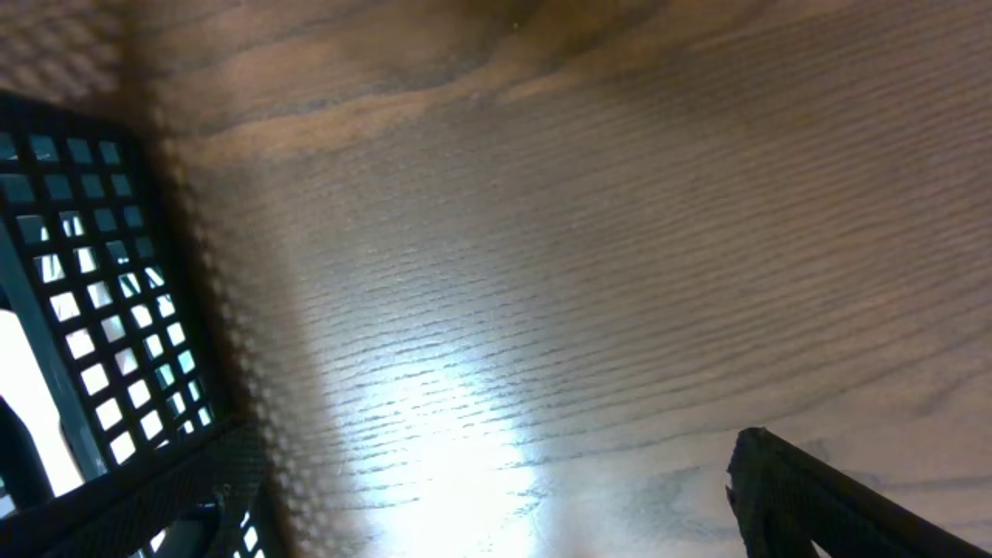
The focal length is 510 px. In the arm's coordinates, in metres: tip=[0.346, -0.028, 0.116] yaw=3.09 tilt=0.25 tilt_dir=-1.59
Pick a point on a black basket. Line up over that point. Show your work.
Black basket: at (98, 293)
Where the gripper would land: (495, 305)
Gap right in the image: about -0.133 m
Gap up in the image: about 0.015 m
Image right, in the arm's axes = (cos(yaw), sin(yaw)) = (cos(3.09), sin(3.09)) = (-0.999, 0.052)
Image up, in the arm's axes = (-sin(yaw), cos(yaw)) = (-0.052, -0.999)
Move = gap right * image right + gap up * image up = -0.133 * (-0.999, 0.052) + 0.015 * (-0.052, -0.999) = (0.132, -0.022) m
Target = tip + move = (0.346, -0.028) + (0.132, -0.022) = (0.478, -0.050) m
Distance to move = sqrt(0.132^2 + (-0.022)^2) = 0.134 m
Already lined up (within 0.02 m)? 0.134 >= 0.02, so no
